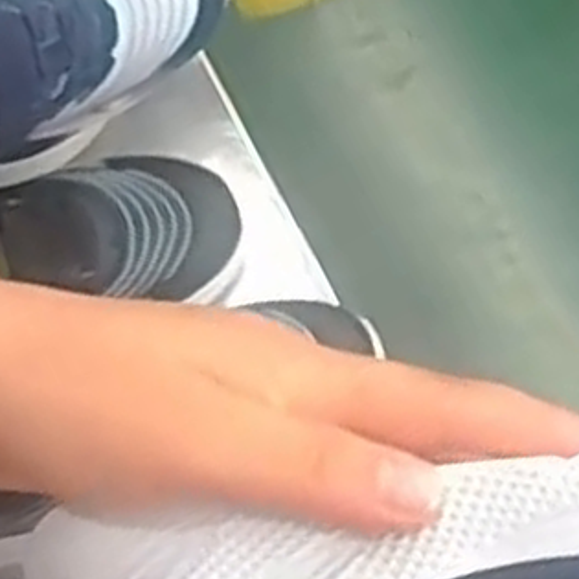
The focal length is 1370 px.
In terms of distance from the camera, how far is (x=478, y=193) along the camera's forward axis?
0.716m

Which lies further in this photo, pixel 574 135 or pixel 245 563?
pixel 574 135

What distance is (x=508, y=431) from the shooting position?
30.2 centimetres

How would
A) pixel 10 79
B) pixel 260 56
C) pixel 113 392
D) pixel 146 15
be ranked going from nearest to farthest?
pixel 113 392, pixel 10 79, pixel 146 15, pixel 260 56

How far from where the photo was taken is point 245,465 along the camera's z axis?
0.932 feet

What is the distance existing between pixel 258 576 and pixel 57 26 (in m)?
0.304

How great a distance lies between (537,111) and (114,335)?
19.70 inches

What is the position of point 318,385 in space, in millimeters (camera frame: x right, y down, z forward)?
(6, 21, 300)

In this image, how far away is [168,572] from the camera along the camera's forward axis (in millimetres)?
305

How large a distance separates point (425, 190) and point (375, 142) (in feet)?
0.117

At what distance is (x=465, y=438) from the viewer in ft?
0.986

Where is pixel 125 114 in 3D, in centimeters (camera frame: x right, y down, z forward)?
(-7.8, -8.3, 64.7)

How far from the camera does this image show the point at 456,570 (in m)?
0.289

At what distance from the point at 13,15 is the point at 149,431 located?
290mm

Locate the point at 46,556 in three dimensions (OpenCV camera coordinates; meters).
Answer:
(-0.058, 0.063, 0.326)

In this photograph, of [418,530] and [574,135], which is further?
[574,135]

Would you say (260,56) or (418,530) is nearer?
(418,530)

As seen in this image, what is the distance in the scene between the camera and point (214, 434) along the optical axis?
28.3cm

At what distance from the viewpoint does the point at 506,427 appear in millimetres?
302

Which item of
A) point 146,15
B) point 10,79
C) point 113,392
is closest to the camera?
point 113,392

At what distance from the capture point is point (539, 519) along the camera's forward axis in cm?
28.1

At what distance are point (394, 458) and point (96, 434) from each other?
62 mm

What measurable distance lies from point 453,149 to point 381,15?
0.272 feet
